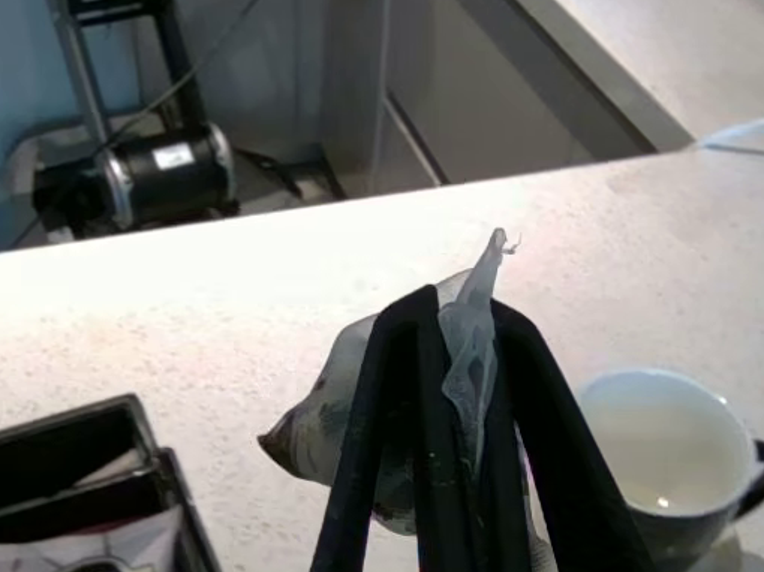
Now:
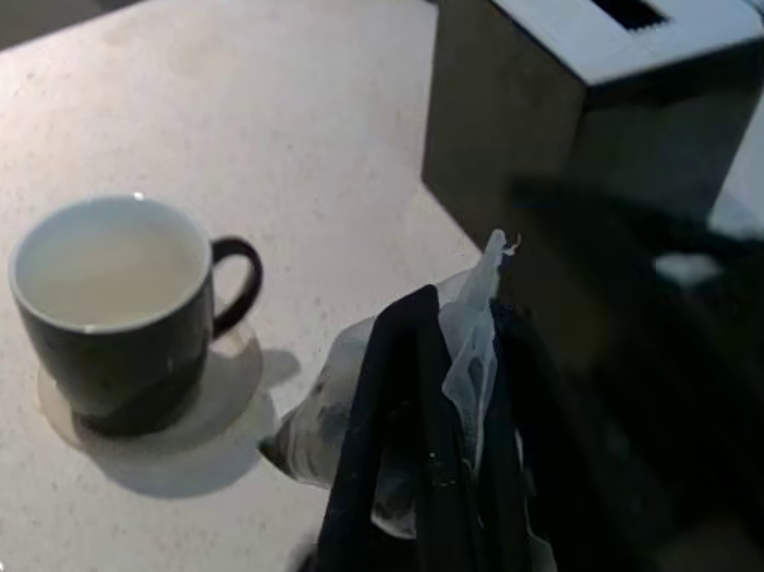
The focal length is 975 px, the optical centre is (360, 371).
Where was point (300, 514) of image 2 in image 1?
out of view
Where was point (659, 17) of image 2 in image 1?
out of view
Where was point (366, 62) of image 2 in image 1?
out of view
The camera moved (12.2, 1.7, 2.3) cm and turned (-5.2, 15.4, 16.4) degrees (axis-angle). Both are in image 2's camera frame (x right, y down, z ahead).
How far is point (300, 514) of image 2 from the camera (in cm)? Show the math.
In image 1: out of view, so can't triangulate
Depth by eye ≈ 47.0 cm
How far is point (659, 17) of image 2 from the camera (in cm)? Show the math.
In image 1: out of view, so can't triangulate
Depth by eye ≈ 48.5 cm
